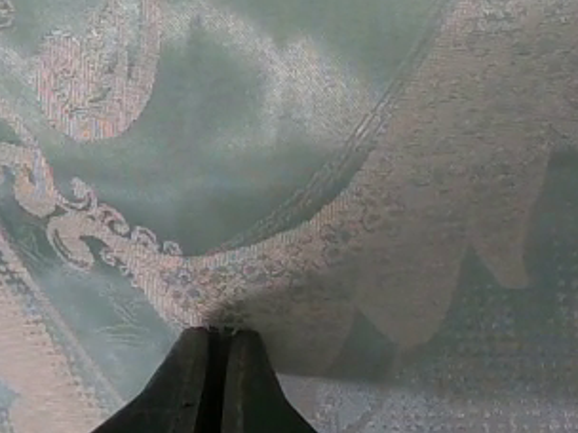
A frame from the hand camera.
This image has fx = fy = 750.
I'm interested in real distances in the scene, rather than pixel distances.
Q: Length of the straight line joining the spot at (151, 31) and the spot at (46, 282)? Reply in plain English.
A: ~5.7 cm
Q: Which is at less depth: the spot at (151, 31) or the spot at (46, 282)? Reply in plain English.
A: The spot at (151, 31) is closer to the camera.
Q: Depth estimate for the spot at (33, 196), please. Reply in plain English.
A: Somewhere near 14.0 cm.
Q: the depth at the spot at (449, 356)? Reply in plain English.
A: Somewhere near 13.3 cm.
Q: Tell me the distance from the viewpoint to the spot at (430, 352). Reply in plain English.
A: 13.4 cm.
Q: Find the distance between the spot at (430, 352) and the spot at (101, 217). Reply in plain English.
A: Roughly 6.5 cm in a straight line.
